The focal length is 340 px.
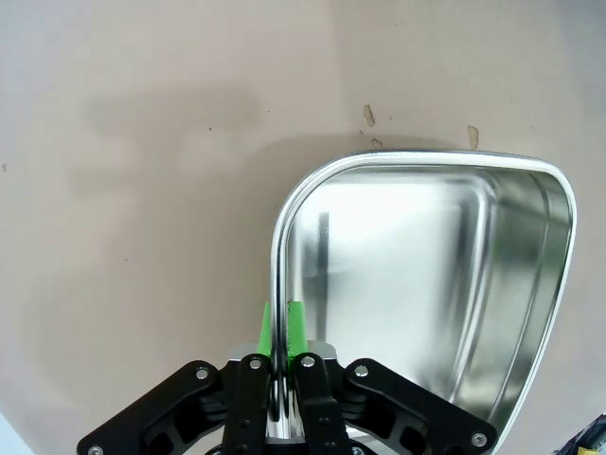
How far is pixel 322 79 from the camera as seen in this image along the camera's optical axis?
0.465 feet

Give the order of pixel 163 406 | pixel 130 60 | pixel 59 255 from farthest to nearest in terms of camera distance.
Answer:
1. pixel 59 255
2. pixel 130 60
3. pixel 163 406

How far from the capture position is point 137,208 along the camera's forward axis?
14.7 centimetres

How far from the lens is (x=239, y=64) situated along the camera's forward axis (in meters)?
0.136

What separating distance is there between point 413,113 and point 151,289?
6.04 inches

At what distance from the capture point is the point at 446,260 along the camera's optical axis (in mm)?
171

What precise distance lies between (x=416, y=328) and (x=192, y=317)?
0.121 metres

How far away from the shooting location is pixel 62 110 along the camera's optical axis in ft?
0.421

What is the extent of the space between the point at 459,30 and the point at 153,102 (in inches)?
5.97

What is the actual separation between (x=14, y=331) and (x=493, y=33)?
330 mm

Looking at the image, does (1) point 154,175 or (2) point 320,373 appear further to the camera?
(1) point 154,175

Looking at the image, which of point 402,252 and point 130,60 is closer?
point 130,60

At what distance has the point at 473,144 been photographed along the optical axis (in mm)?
157

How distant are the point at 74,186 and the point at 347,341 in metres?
0.161

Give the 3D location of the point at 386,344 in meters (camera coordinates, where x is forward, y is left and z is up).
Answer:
(0.181, -0.047, -0.062)

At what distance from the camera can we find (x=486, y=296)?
0.178m

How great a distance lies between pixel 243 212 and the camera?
155 mm

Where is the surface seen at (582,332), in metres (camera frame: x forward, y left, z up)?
(0.220, -0.244, -0.087)

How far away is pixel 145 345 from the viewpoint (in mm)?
168

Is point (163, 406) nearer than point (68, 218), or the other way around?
point (163, 406)

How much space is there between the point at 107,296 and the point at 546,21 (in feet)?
0.976

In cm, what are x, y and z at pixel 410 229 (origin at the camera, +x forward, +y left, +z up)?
(16.3, -5.3, 0.1)

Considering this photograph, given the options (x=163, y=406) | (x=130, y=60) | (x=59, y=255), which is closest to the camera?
(x=163, y=406)
